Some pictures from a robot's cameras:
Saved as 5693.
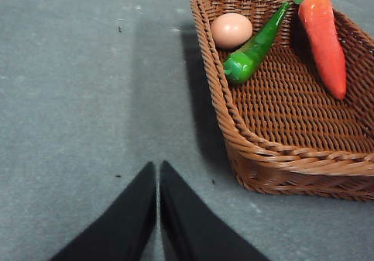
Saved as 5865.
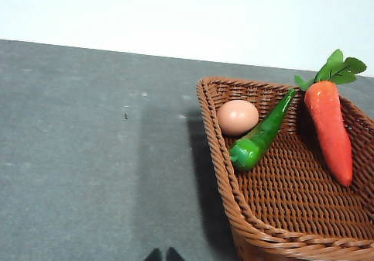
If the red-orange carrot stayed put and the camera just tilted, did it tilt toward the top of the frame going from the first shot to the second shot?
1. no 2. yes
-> 2
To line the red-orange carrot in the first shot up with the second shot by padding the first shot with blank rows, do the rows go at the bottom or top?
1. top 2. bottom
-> 1
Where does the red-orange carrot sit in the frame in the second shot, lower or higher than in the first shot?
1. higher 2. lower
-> 2
